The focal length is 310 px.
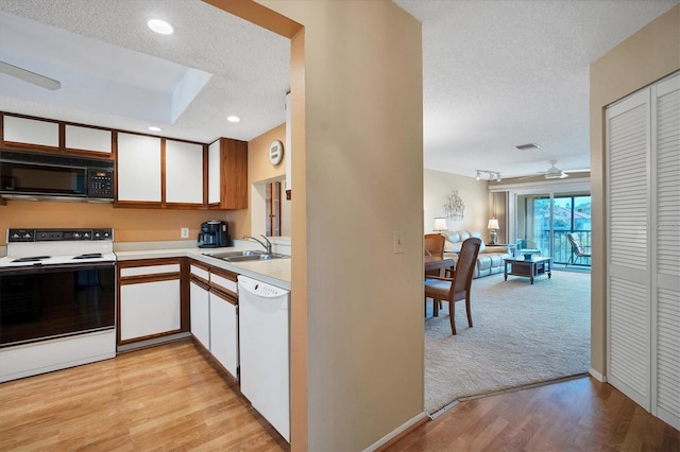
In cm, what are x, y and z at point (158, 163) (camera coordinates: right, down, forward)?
(-198, -68, 334)

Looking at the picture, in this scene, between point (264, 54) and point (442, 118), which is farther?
point (442, 118)

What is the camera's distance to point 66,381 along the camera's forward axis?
7.64ft

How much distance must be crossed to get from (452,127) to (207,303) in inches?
133

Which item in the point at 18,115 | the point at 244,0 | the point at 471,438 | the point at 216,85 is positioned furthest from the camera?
the point at 18,115

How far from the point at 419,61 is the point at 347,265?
129cm

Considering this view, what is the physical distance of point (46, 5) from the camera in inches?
57.9

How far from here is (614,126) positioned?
6.90 feet

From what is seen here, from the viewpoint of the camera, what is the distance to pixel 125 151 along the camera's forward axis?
3139mm

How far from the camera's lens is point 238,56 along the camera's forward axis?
6.15 ft

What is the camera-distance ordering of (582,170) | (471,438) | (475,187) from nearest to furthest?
(471,438) < (582,170) < (475,187)

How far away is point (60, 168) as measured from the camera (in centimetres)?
274

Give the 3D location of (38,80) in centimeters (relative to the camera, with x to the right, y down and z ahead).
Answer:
(-193, -93, 196)

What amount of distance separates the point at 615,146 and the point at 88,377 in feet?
13.9

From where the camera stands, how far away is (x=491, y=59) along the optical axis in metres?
2.18

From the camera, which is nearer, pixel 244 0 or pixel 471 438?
pixel 244 0

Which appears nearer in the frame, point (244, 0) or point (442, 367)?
point (244, 0)

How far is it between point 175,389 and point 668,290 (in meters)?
3.19

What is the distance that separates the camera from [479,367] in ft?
8.00

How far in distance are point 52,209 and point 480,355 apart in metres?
4.22

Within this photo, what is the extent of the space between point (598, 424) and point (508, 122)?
3066mm

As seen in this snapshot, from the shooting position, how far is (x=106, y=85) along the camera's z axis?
271 centimetres

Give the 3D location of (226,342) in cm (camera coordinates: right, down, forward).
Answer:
(-80, 82, 216)
